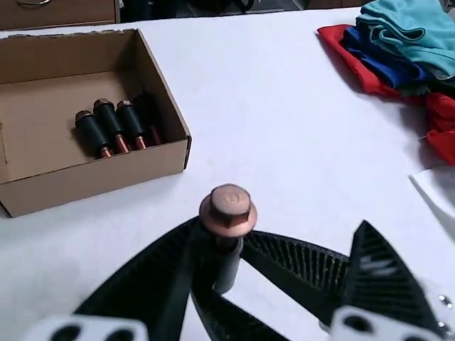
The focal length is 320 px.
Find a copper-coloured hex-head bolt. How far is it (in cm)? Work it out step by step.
Pixel: (228, 213)
Edges: (210, 194), (249, 232)
Size in the image = sqrt((249 - 210)^2 + (232 - 194)^2) = 54 px
Physical size: about 1.8 cm
Depth = focal length * physical size / size in the image = 320 * 1.8 / 54 = 10.7 cm
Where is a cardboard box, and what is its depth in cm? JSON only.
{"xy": [54, 76], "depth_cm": 34.9}
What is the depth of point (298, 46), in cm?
48.2
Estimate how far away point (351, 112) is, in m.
0.421
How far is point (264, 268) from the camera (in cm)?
12.3
